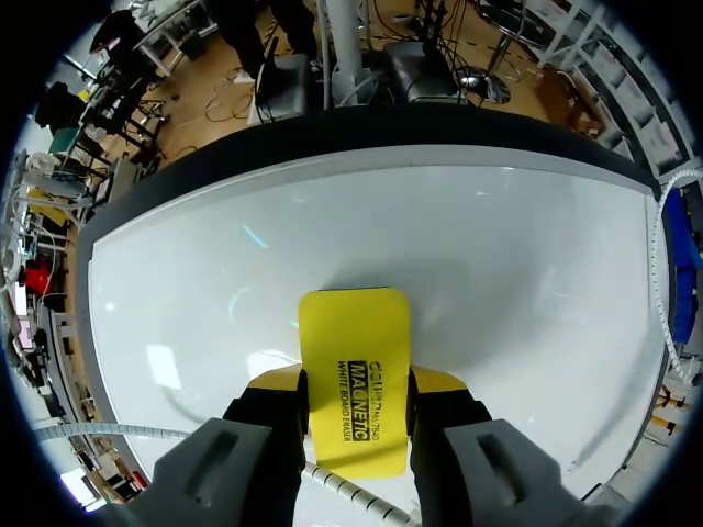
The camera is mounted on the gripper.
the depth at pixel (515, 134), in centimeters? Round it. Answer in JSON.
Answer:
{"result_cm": 13}
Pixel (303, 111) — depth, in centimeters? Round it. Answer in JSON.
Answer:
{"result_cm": 64}
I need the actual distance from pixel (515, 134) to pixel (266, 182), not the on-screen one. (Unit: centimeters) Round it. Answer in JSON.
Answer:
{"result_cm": 19}
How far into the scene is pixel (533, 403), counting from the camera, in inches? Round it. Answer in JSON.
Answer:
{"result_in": 4}
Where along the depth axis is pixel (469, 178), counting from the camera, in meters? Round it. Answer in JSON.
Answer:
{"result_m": 0.13}
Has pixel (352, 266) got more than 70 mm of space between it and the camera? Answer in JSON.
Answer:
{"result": true}
